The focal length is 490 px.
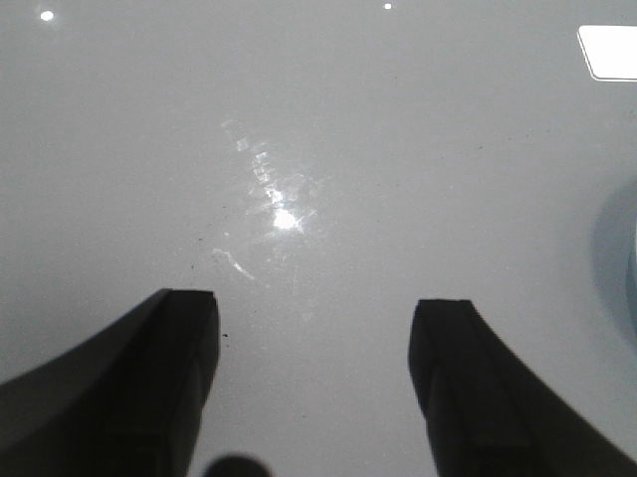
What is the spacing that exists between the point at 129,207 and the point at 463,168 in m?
0.245

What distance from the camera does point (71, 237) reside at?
33.5cm

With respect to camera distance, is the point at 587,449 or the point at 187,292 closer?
the point at 587,449

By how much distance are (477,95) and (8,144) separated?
1.216ft

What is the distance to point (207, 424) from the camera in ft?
0.908

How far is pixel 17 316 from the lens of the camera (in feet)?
1.007

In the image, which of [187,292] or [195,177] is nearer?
[187,292]

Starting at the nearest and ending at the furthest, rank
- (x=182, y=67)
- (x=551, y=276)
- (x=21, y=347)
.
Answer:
(x=21, y=347) → (x=551, y=276) → (x=182, y=67)

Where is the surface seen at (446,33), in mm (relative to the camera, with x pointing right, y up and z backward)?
(114, 165, -442)

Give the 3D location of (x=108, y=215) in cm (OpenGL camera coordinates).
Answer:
(-14.7, 0.1, -34.4)

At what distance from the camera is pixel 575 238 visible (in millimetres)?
338

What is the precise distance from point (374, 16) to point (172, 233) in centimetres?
27.4

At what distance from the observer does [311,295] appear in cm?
31.5

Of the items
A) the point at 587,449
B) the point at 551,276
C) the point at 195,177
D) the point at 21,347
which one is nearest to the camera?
the point at 587,449

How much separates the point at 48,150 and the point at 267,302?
0.688 ft

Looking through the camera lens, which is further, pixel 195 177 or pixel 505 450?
pixel 195 177

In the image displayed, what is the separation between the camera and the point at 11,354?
295 mm

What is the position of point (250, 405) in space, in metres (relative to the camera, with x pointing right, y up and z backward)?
(-0.040, -0.109, -0.282)

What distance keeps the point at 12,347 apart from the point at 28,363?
1.6 centimetres

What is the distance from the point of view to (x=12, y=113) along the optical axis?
1.279 feet

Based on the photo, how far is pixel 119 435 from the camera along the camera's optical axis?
7.4 centimetres

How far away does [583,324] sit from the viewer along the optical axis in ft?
1.011
